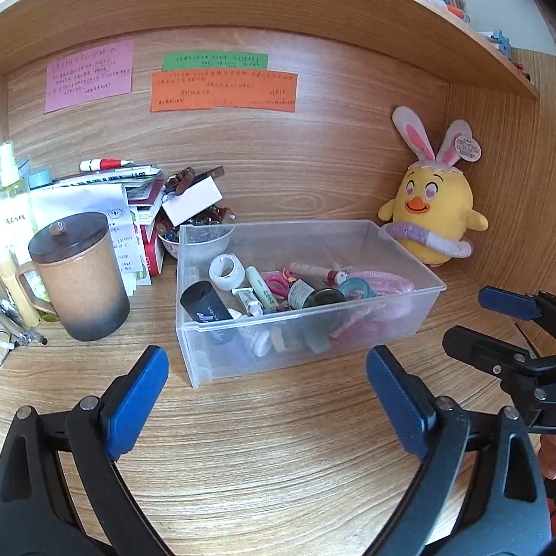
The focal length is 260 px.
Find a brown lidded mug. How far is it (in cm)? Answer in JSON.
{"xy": [78, 274], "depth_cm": 18.7}
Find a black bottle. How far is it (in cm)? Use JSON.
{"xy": [206, 306], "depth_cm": 17.4}
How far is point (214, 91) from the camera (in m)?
0.295
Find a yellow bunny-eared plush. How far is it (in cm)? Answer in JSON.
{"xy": [433, 210], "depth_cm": 33.5}
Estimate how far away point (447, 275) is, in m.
0.383
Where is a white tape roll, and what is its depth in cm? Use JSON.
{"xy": [226, 270], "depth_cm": 31.9}
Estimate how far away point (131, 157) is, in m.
0.317
